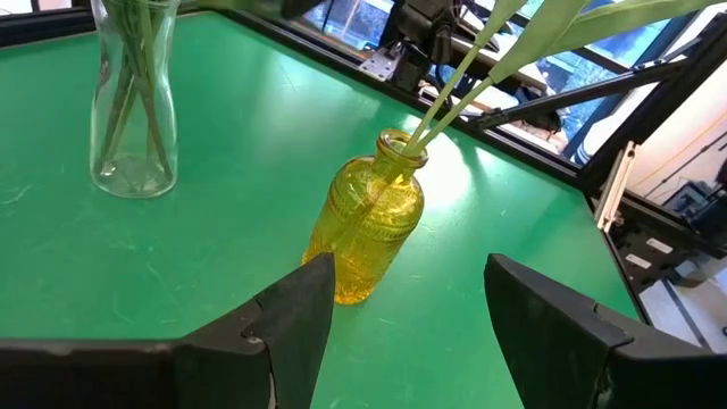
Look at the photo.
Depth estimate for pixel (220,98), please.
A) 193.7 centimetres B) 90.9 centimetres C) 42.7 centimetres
C)
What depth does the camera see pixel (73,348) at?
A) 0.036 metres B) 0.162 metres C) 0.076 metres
A)
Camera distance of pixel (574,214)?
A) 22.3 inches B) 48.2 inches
A)
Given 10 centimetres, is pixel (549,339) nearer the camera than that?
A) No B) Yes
B)
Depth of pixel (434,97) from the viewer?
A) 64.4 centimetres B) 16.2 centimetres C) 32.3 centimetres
A)
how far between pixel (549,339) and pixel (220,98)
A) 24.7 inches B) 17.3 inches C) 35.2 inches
B)
